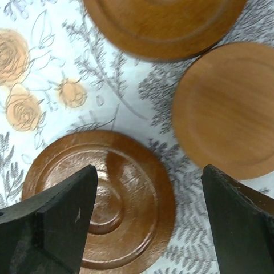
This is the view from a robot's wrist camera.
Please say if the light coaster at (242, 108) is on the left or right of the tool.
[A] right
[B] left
[A] right
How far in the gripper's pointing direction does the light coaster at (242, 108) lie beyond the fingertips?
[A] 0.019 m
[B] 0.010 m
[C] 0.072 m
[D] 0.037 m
[D] 0.037 m
